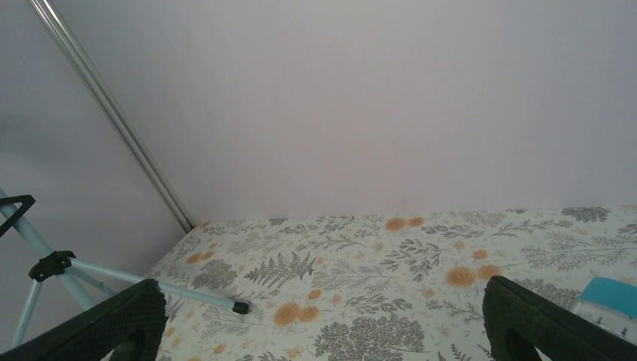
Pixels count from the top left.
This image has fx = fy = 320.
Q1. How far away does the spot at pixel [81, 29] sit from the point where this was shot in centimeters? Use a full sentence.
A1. The spot at pixel [81, 29] appears at a camera distance of 73.2 centimeters.

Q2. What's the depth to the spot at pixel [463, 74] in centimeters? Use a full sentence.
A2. The range from the camera to the spot at pixel [463, 74] is 47.4 centimeters.

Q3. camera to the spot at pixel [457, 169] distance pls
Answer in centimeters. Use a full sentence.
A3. The spot at pixel [457, 169] lies at roughly 55.8 centimeters from the camera.

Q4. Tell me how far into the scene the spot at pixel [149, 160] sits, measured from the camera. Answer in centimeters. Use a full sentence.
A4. The spot at pixel [149, 160] has a depth from the camera of 88.5 centimeters.

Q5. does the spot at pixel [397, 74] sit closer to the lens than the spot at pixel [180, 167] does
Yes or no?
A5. Yes.

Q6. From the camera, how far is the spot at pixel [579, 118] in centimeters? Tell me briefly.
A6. The depth of the spot at pixel [579, 118] is 44.6 centimeters.

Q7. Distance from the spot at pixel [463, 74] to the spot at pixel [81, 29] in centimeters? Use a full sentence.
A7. As the crow flies, the spot at pixel [81, 29] to the spot at pixel [463, 74] is 82.4 centimeters.

